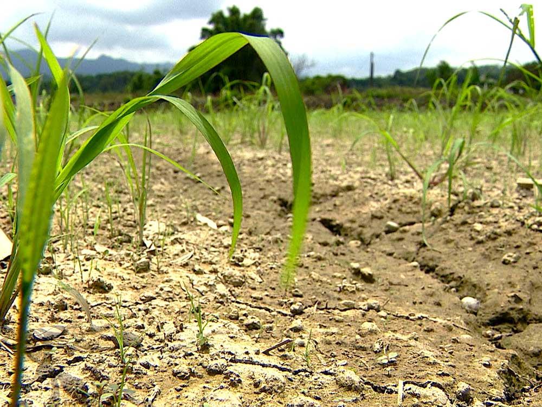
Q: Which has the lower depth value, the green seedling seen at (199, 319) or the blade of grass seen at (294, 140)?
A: The blade of grass.
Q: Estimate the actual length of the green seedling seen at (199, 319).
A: About 5.2 centimetres.
